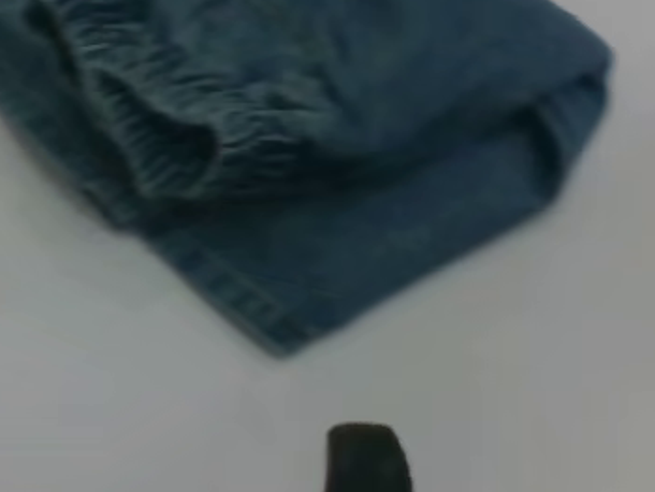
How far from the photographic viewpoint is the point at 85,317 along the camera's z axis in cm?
49.6

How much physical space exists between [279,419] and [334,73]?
175mm

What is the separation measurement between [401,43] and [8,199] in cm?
20.4

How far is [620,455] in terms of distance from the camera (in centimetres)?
47.7

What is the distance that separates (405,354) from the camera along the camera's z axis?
48.7 cm

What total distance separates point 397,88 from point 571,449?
185mm

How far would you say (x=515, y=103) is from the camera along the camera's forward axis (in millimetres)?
568

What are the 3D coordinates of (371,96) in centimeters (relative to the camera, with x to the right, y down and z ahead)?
(2.0, -7.0, 54.2)

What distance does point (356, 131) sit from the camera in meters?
0.533

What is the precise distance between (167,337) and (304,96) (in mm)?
133

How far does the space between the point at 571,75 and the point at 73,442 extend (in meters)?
0.304

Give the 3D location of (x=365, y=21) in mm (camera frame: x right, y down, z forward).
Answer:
(19, -112, 574)

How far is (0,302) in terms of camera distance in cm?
50.0

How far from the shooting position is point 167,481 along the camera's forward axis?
1.484ft

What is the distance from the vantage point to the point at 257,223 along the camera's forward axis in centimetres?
51.7

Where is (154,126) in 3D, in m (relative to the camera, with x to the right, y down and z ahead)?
(-0.078, -0.054, 0.513)

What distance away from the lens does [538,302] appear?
0.518m

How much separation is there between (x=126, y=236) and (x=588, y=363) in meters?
0.212
